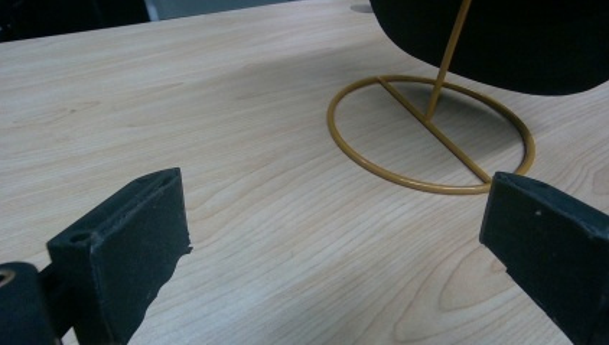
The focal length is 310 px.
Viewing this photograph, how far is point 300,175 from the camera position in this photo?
21.2cm

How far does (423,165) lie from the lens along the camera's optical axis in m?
0.221

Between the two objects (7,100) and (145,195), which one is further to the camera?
(7,100)

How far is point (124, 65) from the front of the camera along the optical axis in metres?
0.330

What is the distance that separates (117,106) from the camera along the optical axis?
0.890 feet

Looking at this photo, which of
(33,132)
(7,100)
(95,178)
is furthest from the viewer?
(7,100)

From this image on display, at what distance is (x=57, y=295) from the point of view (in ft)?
0.183

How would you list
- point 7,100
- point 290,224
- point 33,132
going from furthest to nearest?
point 7,100 > point 33,132 > point 290,224

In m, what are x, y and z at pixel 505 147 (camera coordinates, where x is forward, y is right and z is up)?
(0.237, 0.154, 0.019)

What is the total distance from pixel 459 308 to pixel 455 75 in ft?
0.848

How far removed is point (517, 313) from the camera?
14.5 centimetres

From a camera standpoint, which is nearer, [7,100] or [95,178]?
[95,178]

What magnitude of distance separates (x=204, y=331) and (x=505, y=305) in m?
0.141

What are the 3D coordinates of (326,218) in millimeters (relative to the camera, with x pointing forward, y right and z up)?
(185, 13, -27)

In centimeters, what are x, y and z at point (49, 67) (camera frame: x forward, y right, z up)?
(32.5, -26.7, 11.0)

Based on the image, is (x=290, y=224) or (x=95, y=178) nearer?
(x=290, y=224)

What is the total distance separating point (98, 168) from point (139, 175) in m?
0.031

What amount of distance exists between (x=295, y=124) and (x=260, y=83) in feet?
0.262

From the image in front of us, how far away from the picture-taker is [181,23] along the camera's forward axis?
0.427 m

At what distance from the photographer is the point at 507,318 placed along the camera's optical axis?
14.4cm

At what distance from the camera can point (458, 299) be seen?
0.150 m

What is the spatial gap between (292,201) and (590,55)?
0.195 metres

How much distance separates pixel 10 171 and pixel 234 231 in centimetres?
16.6
